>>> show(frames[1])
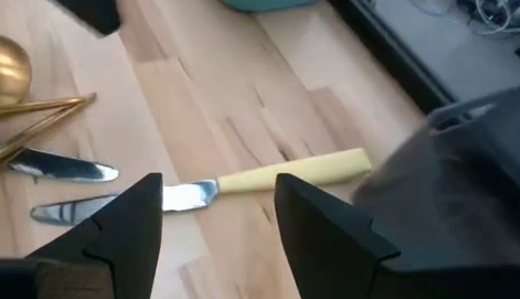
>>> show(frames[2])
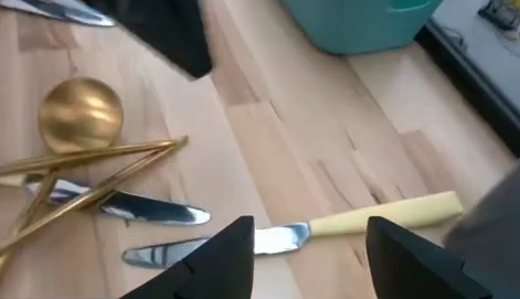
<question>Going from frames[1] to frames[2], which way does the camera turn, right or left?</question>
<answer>Left</answer>
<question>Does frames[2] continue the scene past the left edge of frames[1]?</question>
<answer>Yes</answer>
